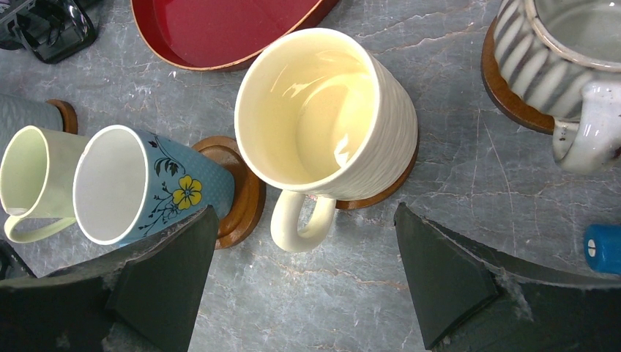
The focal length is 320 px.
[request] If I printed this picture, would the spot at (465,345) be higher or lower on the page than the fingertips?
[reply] Lower
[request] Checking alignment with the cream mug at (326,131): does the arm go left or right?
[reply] right
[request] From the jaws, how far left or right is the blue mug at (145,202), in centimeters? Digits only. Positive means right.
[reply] -9.9
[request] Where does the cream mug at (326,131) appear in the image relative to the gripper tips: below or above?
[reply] Above
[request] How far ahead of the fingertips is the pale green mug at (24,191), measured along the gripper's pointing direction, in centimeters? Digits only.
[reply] 10.6
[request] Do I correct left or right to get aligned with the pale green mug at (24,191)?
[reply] left
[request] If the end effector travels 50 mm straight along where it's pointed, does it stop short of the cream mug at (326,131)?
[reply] Yep
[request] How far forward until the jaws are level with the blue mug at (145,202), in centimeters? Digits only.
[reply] 2.9
